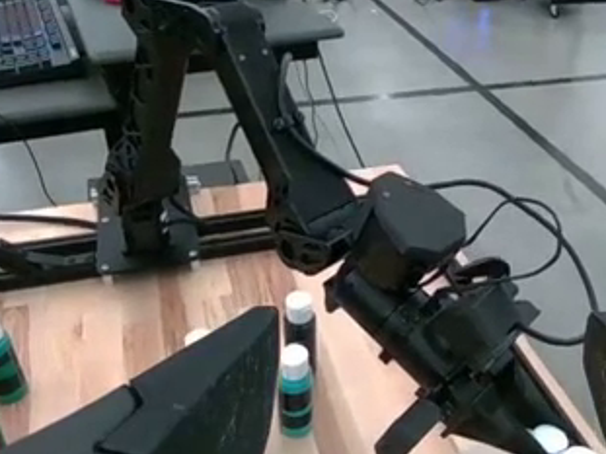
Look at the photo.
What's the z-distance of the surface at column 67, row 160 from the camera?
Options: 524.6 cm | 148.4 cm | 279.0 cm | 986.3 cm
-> 279.0 cm
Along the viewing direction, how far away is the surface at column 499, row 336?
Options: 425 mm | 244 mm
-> 425 mm
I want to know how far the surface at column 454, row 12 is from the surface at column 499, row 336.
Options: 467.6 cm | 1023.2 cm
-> 467.6 cm
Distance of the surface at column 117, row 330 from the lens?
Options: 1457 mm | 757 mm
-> 757 mm
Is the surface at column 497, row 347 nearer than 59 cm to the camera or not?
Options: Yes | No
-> Yes
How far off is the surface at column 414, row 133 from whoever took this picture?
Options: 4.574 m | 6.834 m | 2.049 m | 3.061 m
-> 3.061 m
